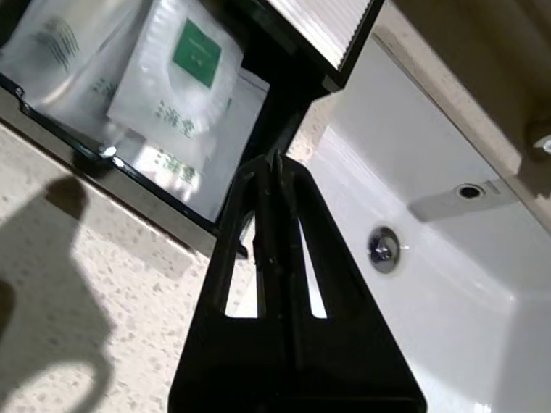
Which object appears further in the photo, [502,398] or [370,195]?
[502,398]

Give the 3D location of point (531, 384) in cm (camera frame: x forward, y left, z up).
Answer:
(63.1, -32.1, -22.5)

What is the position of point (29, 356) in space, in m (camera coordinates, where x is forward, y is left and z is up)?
(0.221, 0.120, -0.073)

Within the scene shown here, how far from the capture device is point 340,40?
0.922ft

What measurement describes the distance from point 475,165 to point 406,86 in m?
0.127

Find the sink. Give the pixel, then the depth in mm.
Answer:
[493, 306], 694 mm

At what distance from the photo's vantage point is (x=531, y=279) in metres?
0.664

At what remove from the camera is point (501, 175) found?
20.53 inches

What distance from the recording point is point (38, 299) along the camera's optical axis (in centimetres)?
22.6

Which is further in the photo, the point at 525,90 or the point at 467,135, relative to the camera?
the point at 525,90

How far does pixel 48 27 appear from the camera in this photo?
20.3 cm

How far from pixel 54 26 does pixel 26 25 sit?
15mm

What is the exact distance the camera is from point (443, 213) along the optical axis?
609 mm

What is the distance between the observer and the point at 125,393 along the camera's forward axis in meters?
0.247

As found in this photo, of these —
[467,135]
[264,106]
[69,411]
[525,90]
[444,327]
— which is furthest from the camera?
[444,327]

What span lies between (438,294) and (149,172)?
50.4cm

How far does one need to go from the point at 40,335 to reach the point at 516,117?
50.5 centimetres

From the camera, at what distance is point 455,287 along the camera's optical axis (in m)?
0.663
